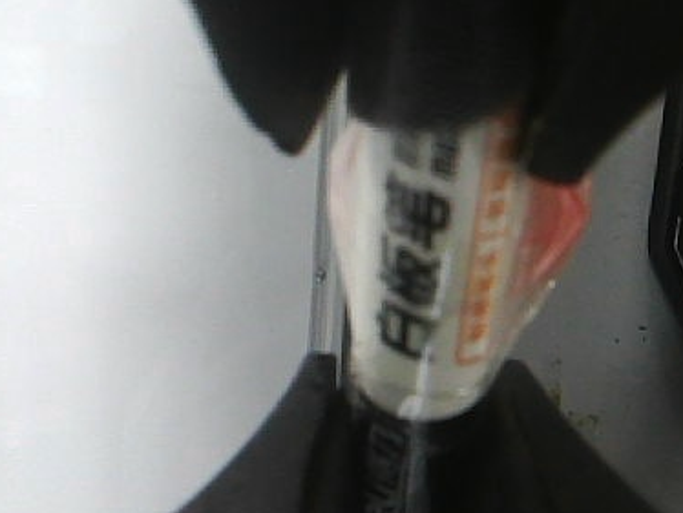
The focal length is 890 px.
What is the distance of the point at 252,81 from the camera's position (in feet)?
0.213

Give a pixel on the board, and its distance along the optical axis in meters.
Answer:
(15, 280), 0.295 meters

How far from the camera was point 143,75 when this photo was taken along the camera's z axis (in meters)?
0.311

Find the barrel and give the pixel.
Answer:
(428,280)

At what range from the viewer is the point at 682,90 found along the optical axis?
0.954 meters

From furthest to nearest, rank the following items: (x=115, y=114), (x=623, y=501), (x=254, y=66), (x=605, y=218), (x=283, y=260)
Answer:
(x=605, y=218), (x=283, y=260), (x=115, y=114), (x=623, y=501), (x=254, y=66)

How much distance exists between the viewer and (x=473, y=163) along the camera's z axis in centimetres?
7.3

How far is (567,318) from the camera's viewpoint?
105.3 cm

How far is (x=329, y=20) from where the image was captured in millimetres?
60

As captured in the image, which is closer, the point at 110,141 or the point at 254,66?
the point at 254,66

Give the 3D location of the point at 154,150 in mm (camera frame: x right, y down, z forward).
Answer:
(-65, -37, 320)

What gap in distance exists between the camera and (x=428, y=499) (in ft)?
0.342

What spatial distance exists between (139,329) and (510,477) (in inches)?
10.02

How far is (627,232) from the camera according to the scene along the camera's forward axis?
3.350 feet

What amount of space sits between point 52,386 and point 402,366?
0.797 ft

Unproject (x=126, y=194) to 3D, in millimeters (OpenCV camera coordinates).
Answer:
(-73, -22, 315)

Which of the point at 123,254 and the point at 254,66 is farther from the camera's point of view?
the point at 123,254

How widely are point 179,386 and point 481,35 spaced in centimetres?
30.2

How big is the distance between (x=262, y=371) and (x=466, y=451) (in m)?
0.277
